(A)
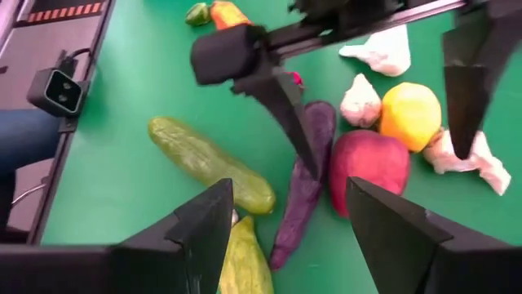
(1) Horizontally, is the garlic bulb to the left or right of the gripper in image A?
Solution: right
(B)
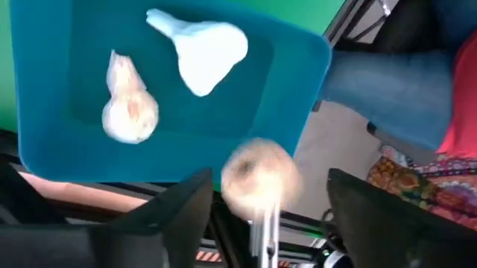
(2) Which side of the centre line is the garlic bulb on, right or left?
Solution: left
